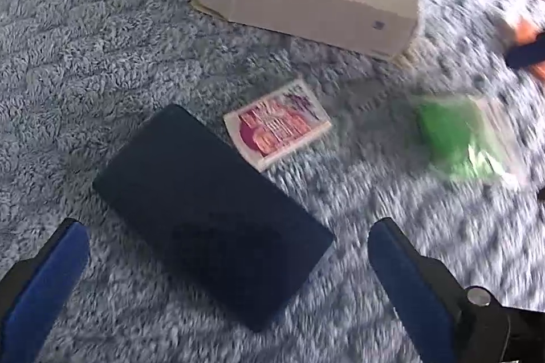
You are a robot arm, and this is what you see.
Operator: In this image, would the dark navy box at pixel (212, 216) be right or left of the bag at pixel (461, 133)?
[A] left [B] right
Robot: [A]
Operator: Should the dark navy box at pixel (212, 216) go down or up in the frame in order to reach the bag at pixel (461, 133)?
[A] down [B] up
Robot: [B]
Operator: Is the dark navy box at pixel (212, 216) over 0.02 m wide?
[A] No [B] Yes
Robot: [B]
